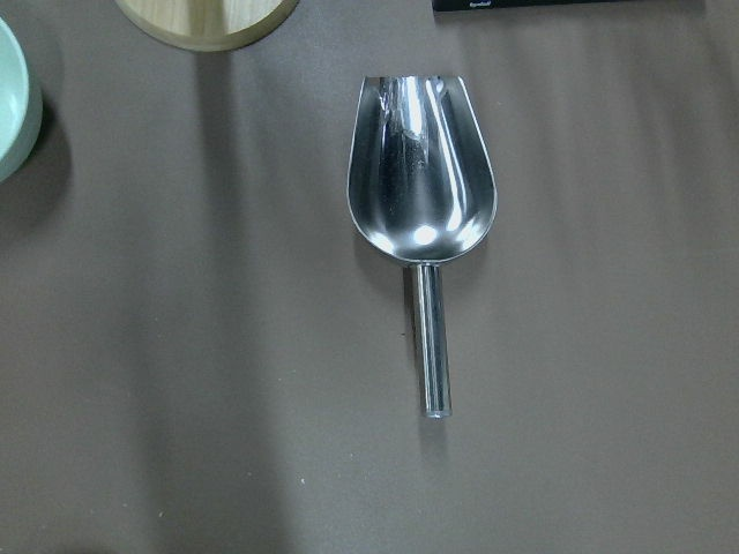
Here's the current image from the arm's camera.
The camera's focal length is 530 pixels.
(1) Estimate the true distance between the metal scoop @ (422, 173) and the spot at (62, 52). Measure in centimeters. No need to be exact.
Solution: Around 27 cm.
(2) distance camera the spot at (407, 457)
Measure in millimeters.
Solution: I'd say 370 mm.
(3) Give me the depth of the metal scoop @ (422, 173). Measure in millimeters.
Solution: Its depth is about 359 mm.
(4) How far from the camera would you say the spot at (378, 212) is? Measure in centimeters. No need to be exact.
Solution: 35 cm from the camera.
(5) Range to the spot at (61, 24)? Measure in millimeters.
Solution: Looks like 376 mm.
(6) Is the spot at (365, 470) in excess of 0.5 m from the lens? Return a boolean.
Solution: false
